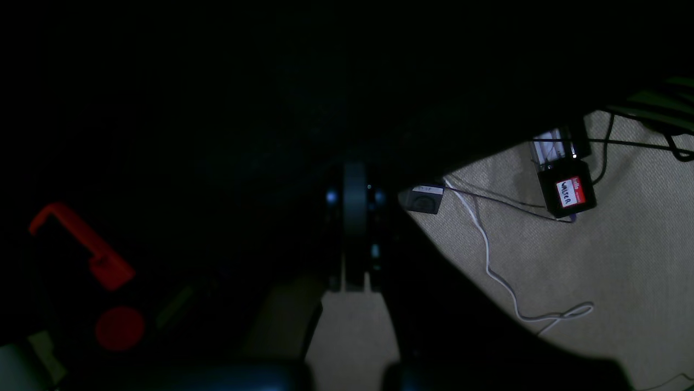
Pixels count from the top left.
Operator: how far away is the spot at (356,217) from the camera in this shot
A rough figure will do. Spell it out.
Robot: four inches
Operator: Looking at this photo, what's the depth of the red clamp? A rough figure will do. Spell it out. Don't guess: give missing if it isn't shown.
Robot: six inches
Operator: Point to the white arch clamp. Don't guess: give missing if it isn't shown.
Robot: missing
Operator: am i right that the spot at (91,256) is further from camera than the spot at (453,108)
(Y/N)
Robot: Y
